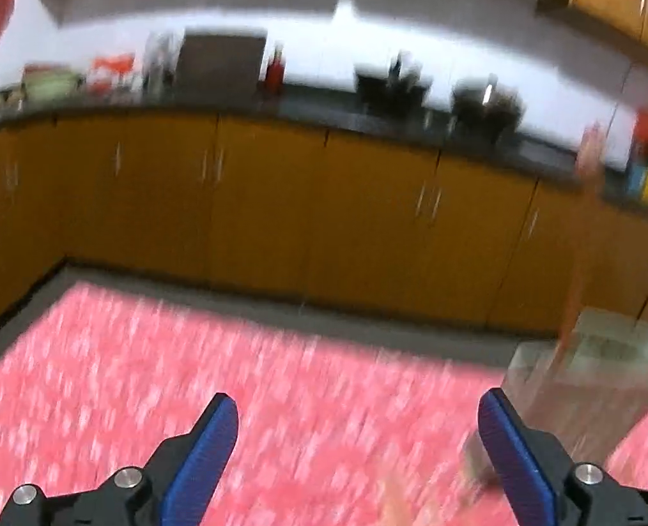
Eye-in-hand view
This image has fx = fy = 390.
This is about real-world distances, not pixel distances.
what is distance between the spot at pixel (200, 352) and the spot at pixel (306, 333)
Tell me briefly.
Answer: 1.09 m or so.
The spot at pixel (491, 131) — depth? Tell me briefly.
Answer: About 1.42 m.
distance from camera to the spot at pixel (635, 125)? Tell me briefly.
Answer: The depth is 1.52 m.
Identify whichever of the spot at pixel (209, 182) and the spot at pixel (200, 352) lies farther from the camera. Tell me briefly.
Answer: The spot at pixel (209, 182).
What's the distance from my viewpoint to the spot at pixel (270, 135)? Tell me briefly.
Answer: It's 1.27 m away.
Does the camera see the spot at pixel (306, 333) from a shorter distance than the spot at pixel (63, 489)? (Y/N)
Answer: N.
